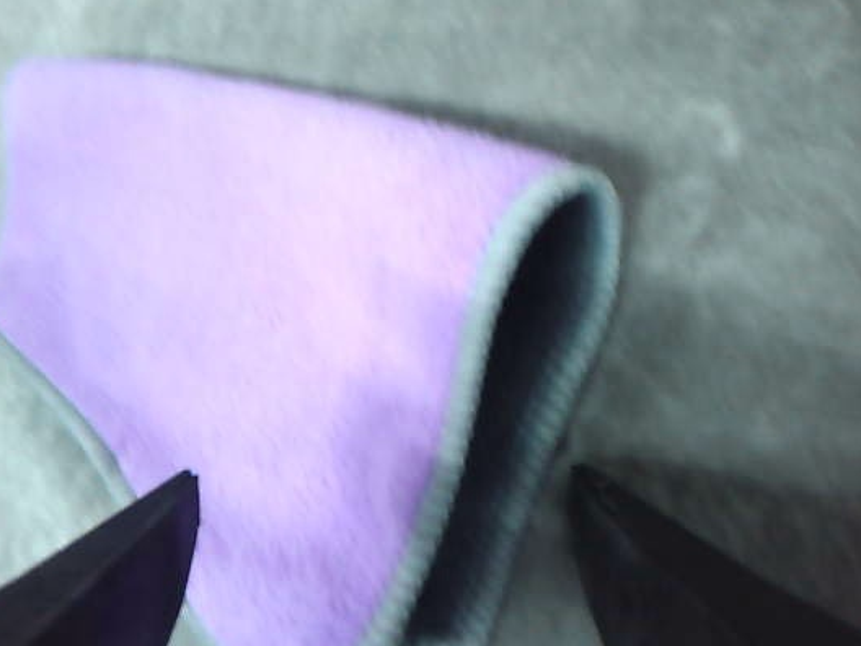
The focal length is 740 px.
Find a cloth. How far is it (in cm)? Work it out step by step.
Location: (330, 307)
Edges: (205, 629), (331, 99)
Span in the image = sqrt((331 - 205)^2 + (629 - 99)^2) = 545 px
Real span ≈ 11.8 cm
Distance = focal length * real span / span in the image = 740 * 11.8 / 545 = 16.0 cm
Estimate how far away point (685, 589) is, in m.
0.09
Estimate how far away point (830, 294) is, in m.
0.10
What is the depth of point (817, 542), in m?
0.10
